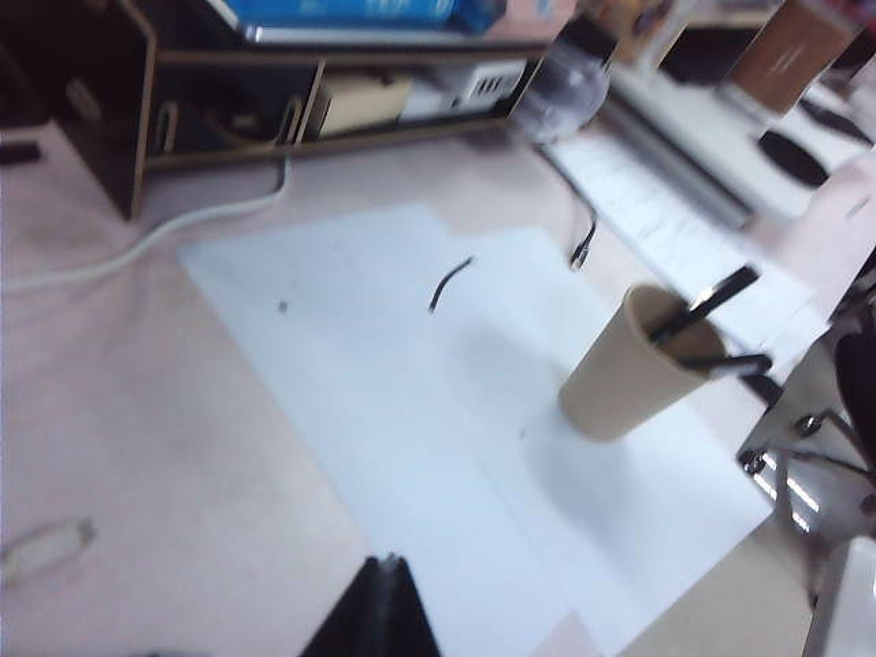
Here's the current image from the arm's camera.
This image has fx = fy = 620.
The separation between the fingertips and the white paper sheet at (524, 523) measures 276 millimetres.
The separation between the fingertips and the cup at (627, 379) measures 303 millimetres.
